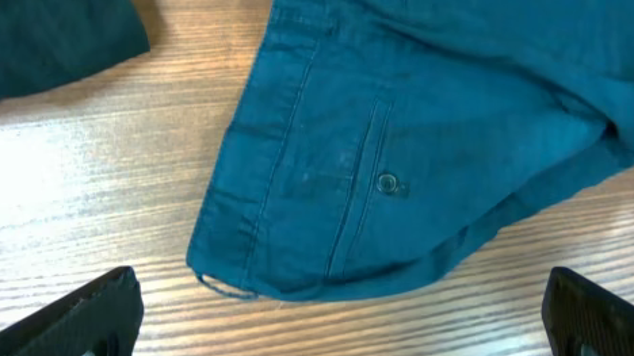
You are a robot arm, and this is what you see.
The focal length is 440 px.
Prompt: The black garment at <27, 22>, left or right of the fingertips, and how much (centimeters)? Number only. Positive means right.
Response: -17.5

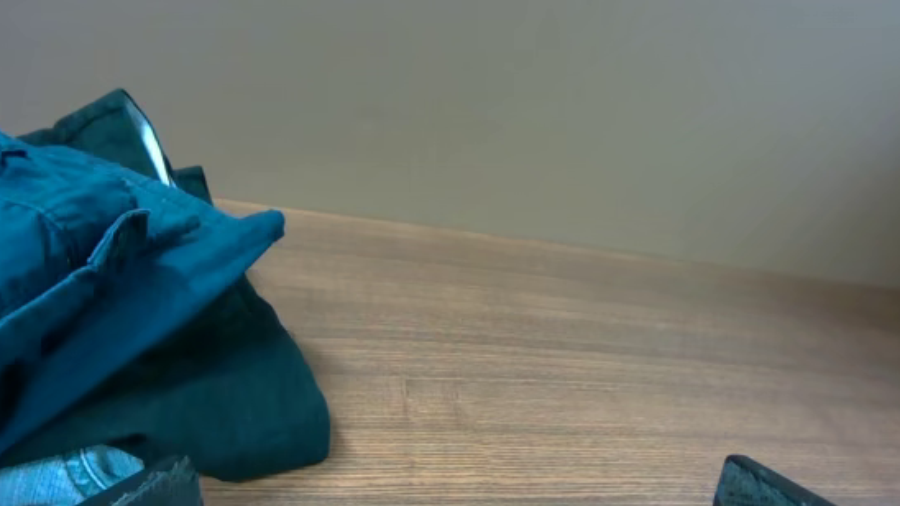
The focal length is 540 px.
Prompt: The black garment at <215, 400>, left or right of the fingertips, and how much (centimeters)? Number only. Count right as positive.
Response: -12.2

